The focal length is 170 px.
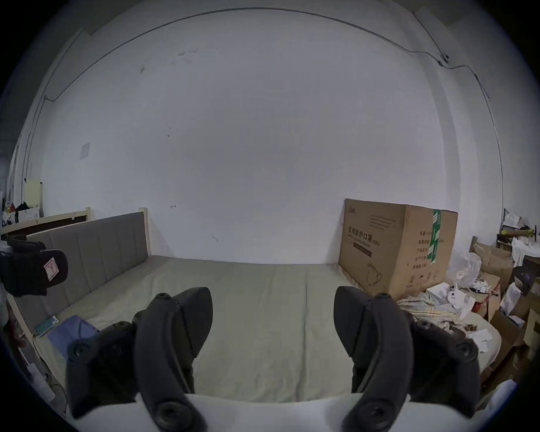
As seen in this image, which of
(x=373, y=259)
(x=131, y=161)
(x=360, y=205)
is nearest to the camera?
(x=373, y=259)

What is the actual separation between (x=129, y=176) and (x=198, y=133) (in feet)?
2.340

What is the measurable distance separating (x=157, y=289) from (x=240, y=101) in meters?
1.308

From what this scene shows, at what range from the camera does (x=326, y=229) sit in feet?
3.806

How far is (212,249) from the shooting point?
1152mm

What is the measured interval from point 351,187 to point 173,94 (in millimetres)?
1601

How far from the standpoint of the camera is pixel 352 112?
101.7 cm

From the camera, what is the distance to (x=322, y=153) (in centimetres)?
107.6

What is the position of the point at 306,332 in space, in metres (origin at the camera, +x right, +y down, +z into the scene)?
(0.133, 0.425, 0.506)

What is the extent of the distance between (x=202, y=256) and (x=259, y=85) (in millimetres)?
1355

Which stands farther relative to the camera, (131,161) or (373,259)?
(131,161)

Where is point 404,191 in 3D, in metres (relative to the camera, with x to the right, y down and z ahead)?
(1.131, -0.211, 1.093)

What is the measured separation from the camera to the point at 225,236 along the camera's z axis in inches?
45.03

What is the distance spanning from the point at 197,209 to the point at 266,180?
0.532 metres

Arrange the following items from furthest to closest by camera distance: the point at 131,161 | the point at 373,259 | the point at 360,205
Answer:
the point at 131,161 > the point at 360,205 > the point at 373,259

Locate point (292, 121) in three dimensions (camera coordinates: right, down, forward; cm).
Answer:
(15.7, -66.1, 104.3)

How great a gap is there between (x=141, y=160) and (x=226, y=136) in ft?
2.453

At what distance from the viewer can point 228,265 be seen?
108.7 cm

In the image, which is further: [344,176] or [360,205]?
[344,176]

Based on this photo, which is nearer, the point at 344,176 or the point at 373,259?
the point at 373,259

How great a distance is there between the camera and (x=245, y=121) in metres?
1.041

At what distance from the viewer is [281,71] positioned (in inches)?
38.50

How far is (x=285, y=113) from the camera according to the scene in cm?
103.3
